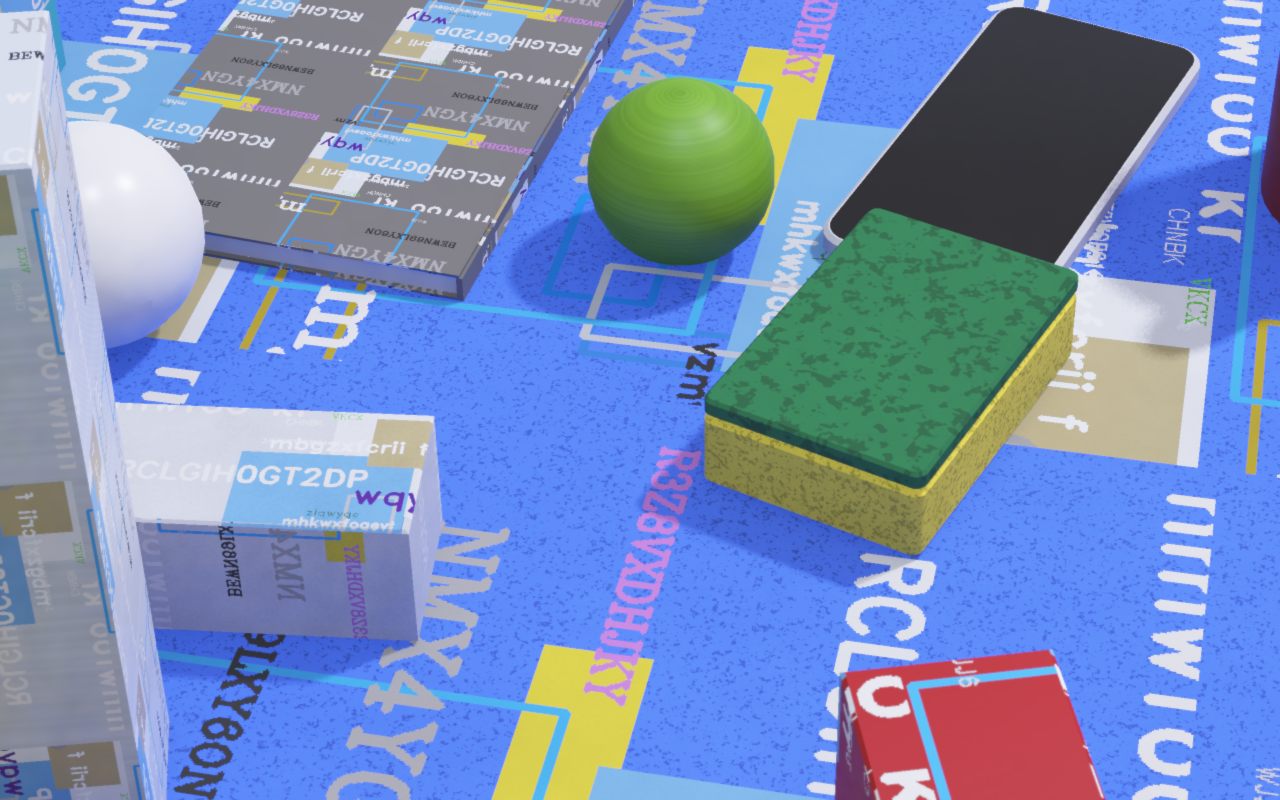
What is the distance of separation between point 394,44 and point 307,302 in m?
0.13

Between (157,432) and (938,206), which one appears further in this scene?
(938,206)

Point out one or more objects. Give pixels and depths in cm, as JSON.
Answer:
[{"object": "phone", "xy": [1027, 135], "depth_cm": 92.6}, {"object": "sponge", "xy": [890, 379], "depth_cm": 79.6}]

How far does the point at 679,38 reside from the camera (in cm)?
98.8

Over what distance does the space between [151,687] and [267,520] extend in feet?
0.19

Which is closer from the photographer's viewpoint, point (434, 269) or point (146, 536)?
point (146, 536)

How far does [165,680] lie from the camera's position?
2.475ft

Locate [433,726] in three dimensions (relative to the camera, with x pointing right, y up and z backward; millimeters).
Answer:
(-53, -83, -740)

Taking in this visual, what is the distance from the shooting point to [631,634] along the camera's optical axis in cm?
76.5

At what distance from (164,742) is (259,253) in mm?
211

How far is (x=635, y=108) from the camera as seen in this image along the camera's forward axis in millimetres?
860

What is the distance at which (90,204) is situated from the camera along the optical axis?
2.681 ft

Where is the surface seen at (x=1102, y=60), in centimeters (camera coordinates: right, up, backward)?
(15.2, 11.2, -95.8)

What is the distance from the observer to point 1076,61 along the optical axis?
0.96 meters

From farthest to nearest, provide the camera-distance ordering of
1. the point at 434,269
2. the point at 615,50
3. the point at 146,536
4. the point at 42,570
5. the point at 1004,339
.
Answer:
the point at 615,50 → the point at 434,269 → the point at 1004,339 → the point at 146,536 → the point at 42,570

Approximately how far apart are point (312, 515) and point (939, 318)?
0.19 metres

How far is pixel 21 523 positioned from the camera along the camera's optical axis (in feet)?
2.04

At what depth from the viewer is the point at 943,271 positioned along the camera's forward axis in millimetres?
834
